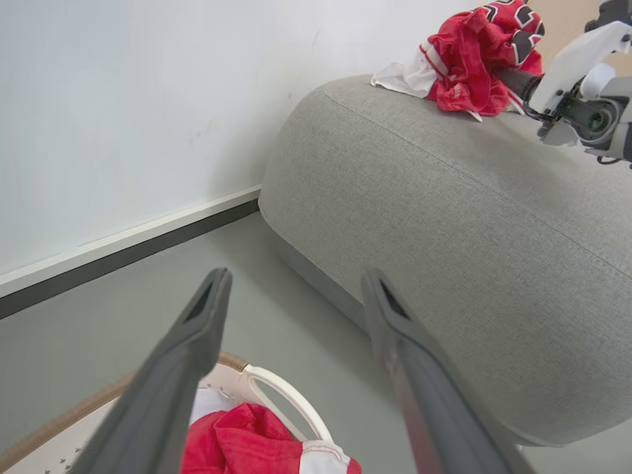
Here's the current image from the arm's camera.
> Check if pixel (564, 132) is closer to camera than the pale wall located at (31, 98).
No
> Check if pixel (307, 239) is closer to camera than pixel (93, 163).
No
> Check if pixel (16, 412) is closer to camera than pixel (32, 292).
Yes
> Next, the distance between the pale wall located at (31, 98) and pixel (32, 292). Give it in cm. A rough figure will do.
27
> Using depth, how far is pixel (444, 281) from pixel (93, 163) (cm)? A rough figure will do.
45
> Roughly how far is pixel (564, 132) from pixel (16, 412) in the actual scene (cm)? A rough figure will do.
68
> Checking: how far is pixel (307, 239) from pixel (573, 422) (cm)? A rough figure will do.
39
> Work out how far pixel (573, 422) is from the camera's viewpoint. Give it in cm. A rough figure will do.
36
